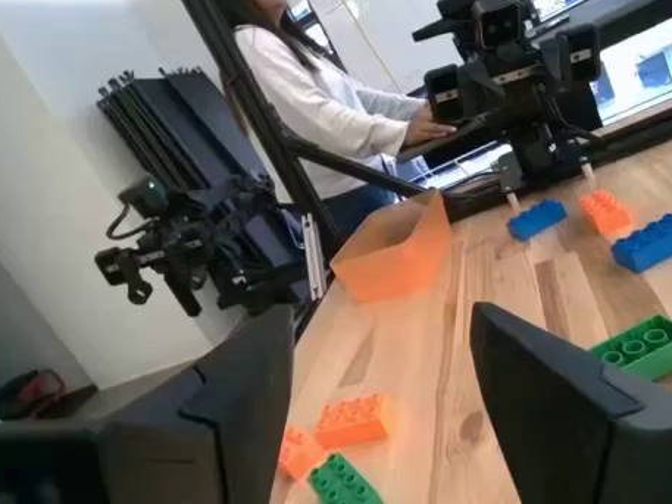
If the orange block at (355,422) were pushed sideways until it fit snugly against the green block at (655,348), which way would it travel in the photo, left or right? Right
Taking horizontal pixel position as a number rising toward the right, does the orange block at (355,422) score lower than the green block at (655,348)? Yes
